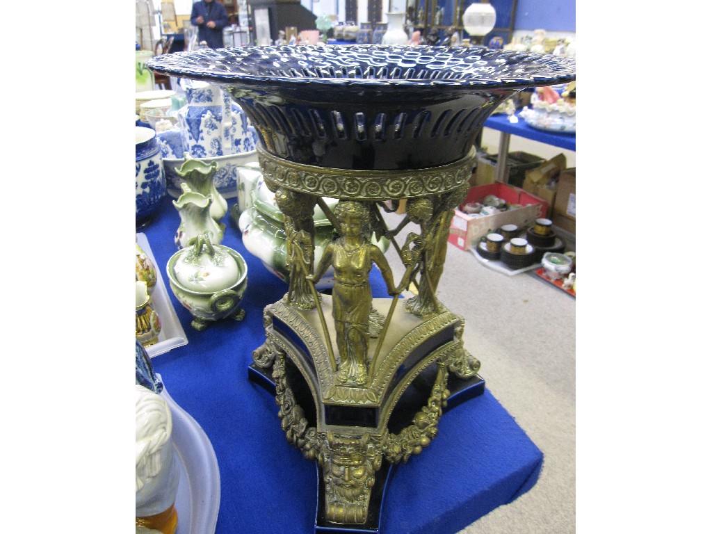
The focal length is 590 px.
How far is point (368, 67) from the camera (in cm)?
83.7
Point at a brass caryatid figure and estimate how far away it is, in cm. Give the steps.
Location: (353, 288)
Endpoints: (353, 201), (354, 384)
Span in pixels = sqrt((354 - 353)^2 + (384 - 201)^2) = 183 px
True span: about 22.8 cm
Depth = focal length * true span / span in pixels = 590 * 22.8 / 183 = 73.5 cm
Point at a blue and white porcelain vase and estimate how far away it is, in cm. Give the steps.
Location: (148, 175)
Endpoints: (148, 128), (148, 223)
Span in pixels = 223 - 128 = 95 px
True span: about 21.1 cm
Depth = focal length * true span / span in pixels = 590 * 21.1 / 95 = 131.0 cm
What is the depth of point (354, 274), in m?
0.719
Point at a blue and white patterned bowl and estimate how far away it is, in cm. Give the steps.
Location: (223, 161)
Endpoints: (163, 161), (256, 161)
Span in pixels = 256 - 163 = 93 px
True span: about 22.9 cm
Depth = focal length * true span / span in pixels = 590 * 22.9 / 93 = 145.3 cm
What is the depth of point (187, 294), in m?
0.998
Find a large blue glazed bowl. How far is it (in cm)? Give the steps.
Location: (368, 98)
Endpoints: (148, 66), (571, 81)
Span in pixels = sqrt((571 - 148)^2 + (81 - 66)^2) = 423 px
True span: about 47.8 cm
Depth = focal length * true span / span in pixels = 590 * 47.8 / 423 = 66.7 cm
